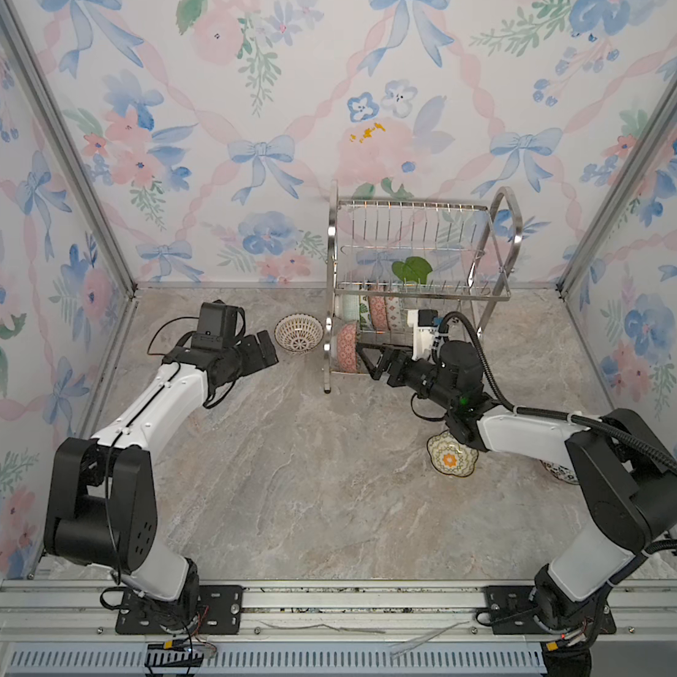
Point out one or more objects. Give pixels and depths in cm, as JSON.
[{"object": "pale green grid bowl", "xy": [351, 302], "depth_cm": 101.7}, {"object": "aluminium base rail", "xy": [394, 620], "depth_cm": 75.1}, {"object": "green leaf-shaped dish", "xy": [415, 269], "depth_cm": 87.4}]
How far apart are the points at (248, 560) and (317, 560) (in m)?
0.122
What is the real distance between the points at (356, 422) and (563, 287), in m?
0.721
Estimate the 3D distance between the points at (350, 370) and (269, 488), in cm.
28.3
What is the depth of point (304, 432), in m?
0.964
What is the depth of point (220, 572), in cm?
79.4
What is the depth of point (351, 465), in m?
0.918
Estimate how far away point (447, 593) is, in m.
0.786
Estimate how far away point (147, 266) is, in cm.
122.6
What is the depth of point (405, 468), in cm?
91.6
